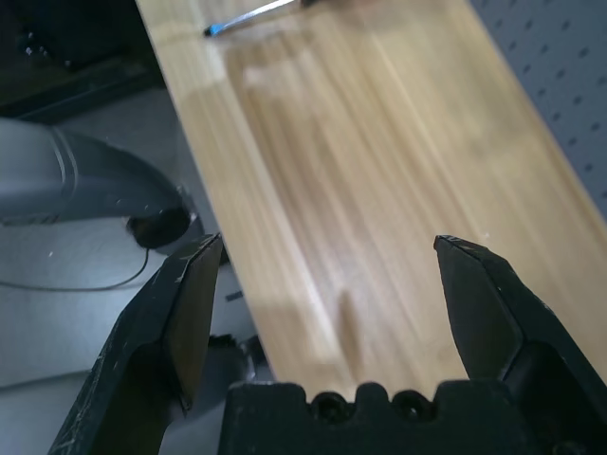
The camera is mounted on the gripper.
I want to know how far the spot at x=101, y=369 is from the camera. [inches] 2.8 inches
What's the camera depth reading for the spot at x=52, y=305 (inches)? 36.0 inches
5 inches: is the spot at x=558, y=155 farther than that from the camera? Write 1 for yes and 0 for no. 1
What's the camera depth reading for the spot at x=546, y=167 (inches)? 12.1 inches
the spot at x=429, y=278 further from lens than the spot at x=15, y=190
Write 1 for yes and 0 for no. 0
